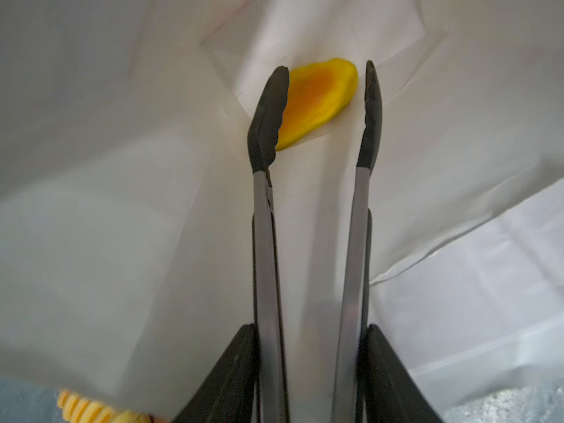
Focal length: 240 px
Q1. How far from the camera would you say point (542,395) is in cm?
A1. 15.2 centimeters

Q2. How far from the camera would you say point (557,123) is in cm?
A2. 16.6 centimeters

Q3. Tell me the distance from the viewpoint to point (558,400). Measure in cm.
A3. 14.8 centimeters

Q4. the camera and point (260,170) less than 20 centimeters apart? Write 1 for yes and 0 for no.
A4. 1

